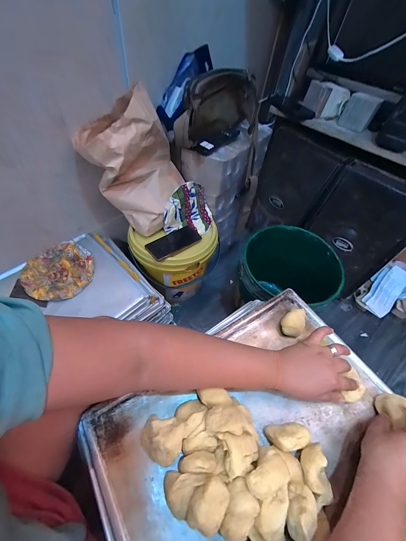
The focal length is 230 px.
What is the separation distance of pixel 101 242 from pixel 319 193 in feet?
2.516

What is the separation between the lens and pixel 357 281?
82.5 centimetres

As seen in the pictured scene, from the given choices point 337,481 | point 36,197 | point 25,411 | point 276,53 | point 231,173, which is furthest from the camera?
point 276,53

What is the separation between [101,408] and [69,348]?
176mm

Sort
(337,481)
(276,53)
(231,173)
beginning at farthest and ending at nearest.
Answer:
(276,53)
(231,173)
(337,481)

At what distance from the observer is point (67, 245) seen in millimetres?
695

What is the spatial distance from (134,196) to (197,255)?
249 mm

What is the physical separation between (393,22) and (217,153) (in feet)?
1.956

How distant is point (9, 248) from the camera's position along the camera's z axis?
0.590m

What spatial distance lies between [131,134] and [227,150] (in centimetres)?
28.8

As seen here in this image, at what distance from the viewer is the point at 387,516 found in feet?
0.790

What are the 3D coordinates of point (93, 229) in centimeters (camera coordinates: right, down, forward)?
(-36.6, -13.7, 76.1)

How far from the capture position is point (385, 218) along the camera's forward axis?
0.705 metres

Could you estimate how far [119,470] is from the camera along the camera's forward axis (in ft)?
1.018

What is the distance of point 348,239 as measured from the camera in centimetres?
80.2

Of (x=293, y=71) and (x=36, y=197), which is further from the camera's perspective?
(x=293, y=71)

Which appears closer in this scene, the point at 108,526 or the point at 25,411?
the point at 25,411

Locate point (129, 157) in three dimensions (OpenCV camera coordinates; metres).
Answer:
(-0.185, -0.285, 0.573)

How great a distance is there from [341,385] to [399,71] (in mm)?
880

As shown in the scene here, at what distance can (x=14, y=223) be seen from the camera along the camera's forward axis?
22.67 inches

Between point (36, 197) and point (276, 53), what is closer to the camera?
point (36, 197)

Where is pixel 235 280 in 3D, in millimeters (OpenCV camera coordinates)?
(144, 43, 1014)

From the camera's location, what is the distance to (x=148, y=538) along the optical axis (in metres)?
0.277
